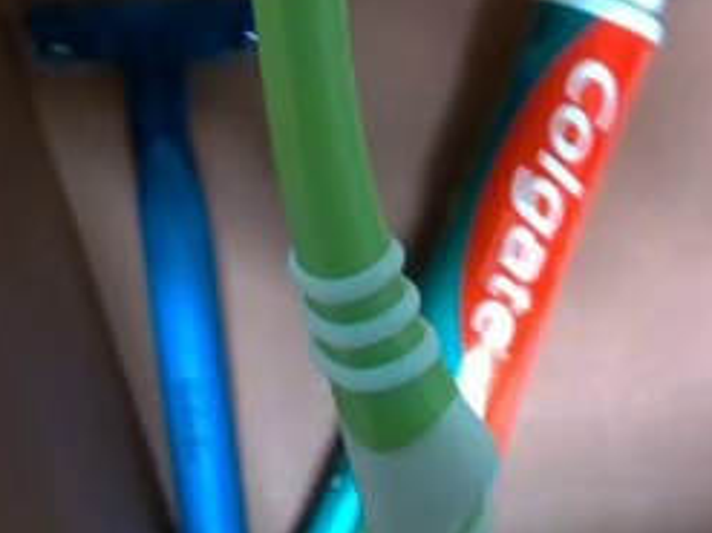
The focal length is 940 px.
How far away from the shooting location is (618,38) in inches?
6.08

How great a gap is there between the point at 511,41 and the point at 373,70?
0.025m

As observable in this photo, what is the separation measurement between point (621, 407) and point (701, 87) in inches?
2.39

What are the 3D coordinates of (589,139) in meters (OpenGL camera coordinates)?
(0.039, 0.021, -0.156)

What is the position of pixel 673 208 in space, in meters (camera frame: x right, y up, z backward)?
(0.058, 0.011, -0.170)

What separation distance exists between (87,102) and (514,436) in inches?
3.84

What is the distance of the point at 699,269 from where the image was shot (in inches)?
6.76

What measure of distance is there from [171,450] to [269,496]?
21 mm

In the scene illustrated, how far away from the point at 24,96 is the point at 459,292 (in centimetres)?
8.1

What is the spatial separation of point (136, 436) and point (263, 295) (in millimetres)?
35

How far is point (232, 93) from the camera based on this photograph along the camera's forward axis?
16.6 cm

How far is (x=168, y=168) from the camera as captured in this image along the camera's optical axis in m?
0.163

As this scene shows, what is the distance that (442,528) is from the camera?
0.075 metres

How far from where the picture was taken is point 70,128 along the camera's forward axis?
0.543 ft

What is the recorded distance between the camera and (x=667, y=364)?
6.85 inches

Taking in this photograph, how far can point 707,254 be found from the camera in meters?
0.171

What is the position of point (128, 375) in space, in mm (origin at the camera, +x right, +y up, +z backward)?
(-41, -20, -171)

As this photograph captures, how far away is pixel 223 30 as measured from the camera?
0.528ft
